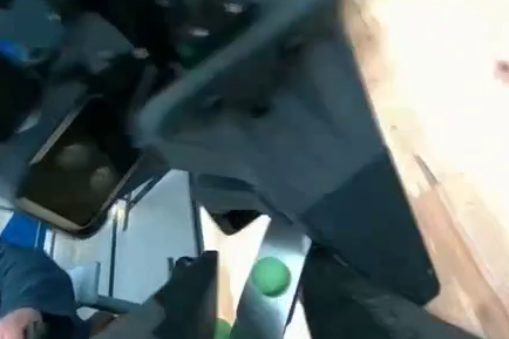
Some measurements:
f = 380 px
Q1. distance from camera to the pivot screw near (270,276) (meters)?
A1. I'd say 0.11 m.

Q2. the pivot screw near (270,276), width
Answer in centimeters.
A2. 1 cm wide.

